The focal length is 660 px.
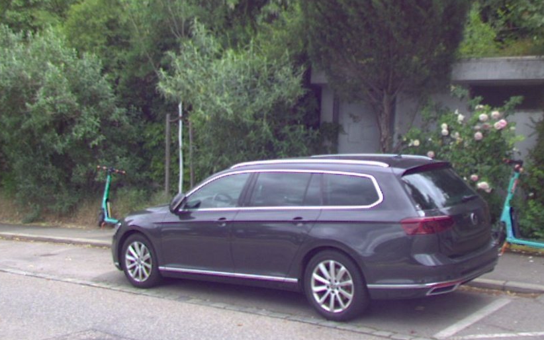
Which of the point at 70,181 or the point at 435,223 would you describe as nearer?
the point at 435,223

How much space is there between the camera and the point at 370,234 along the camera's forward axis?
5831 millimetres

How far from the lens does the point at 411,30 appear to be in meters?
9.06

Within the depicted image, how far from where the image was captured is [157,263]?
7.59 m

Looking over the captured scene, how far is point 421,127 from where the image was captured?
1075 cm

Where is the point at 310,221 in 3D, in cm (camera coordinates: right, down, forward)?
(36, 47, 615)

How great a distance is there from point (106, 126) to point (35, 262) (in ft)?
17.1

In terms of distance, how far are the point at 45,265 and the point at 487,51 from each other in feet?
24.9

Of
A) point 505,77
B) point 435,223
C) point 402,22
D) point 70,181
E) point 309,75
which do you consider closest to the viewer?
point 435,223

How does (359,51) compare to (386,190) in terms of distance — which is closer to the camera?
(386,190)

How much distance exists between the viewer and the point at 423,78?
9.30 metres

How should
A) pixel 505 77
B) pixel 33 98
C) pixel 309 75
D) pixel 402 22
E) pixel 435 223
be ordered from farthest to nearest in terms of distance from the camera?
pixel 33 98, pixel 309 75, pixel 505 77, pixel 402 22, pixel 435 223

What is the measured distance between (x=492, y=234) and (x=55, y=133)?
391 inches

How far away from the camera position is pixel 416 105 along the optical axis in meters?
10.8

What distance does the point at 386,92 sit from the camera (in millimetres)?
9738

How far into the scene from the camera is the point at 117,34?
1464 cm

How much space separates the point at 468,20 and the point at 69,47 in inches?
358

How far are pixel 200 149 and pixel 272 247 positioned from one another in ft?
17.2

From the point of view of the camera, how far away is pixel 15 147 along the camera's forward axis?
1418cm

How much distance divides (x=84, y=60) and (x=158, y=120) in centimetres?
200

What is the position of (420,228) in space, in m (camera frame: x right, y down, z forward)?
(1.27, 0.48, 5.63)

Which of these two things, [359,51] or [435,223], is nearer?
[435,223]

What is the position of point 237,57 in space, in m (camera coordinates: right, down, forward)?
(-0.59, -1.92, 11.55)
